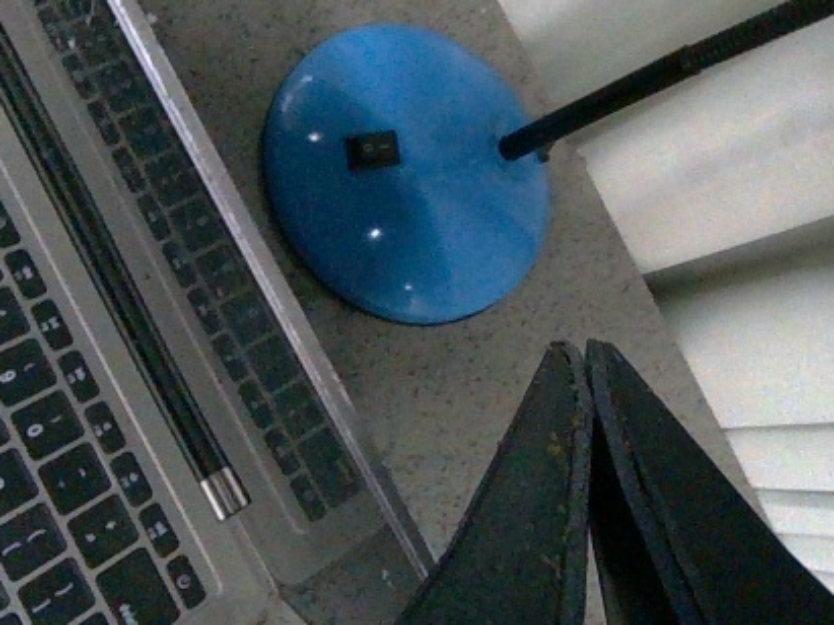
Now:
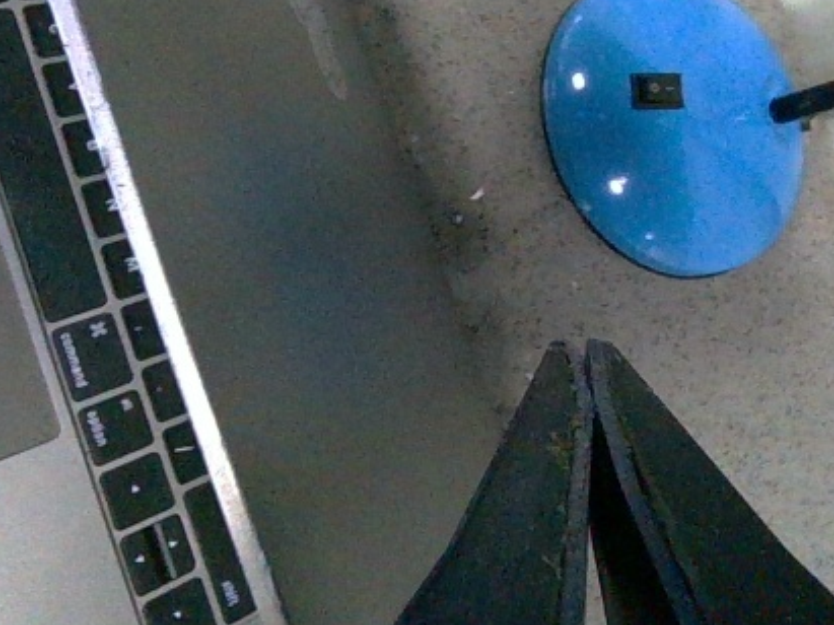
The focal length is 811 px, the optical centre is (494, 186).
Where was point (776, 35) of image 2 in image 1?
[514, 71]
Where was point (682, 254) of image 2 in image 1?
[434, 301]
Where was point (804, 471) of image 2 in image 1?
hidden
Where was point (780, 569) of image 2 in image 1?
on the gripper
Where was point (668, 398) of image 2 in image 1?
[435, 448]
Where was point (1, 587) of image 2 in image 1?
out of view
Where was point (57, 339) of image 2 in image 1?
out of view
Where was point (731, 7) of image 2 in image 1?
[455, 52]
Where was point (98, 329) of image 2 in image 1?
out of view
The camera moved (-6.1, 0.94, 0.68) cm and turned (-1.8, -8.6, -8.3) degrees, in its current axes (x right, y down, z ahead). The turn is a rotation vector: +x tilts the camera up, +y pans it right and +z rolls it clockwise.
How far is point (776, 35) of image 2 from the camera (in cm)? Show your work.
In image 1: (514, 71)
Lens distortion: small
Without the rotation = (514, 71) rotated by (1.8, 8.6, 8.3) degrees = (656, 56)
Disparity in x = 656 - 776 = -120 px
Pixels from centre = 656 - 494 = 162 px
Depth = (focal length × move right - pixels from centre × move ahead) / disparity = (811 × (-6.1) - 162 × 0.68) / (-120) = (-4947.1 - 110.16) / (-120) = -5057.26 / (-120) = 42.1 cm
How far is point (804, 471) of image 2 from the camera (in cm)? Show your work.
In image 1: hidden, so can't triangulate
Depth ≈ 36.1 cm
